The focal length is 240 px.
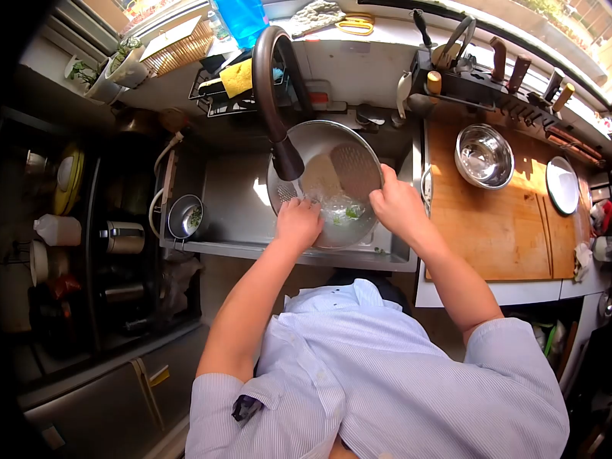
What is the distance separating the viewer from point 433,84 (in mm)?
332

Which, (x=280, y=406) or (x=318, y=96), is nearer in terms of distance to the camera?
(x=280, y=406)

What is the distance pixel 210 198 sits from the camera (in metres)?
0.883

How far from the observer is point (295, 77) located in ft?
1.392

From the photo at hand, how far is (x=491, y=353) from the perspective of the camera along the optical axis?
18.9 centimetres

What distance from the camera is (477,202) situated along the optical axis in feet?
1.596

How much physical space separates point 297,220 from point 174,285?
3.836ft

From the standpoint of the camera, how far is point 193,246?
66.6 centimetres

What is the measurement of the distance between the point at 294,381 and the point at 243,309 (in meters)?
0.120

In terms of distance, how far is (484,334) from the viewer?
0.764 feet

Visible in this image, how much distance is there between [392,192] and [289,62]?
317 mm

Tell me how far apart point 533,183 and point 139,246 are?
65.30 inches

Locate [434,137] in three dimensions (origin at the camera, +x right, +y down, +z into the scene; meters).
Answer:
(0.328, -0.245, 0.517)

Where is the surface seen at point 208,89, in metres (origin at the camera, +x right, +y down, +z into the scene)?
(-0.218, -0.296, 0.408)

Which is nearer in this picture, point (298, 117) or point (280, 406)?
point (280, 406)

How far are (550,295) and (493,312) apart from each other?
1.764 ft

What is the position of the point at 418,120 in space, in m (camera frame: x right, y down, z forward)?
(0.301, -0.305, 0.542)

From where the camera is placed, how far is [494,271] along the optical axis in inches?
18.98

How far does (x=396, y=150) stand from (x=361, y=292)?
46.3 centimetres

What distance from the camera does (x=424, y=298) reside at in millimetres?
522
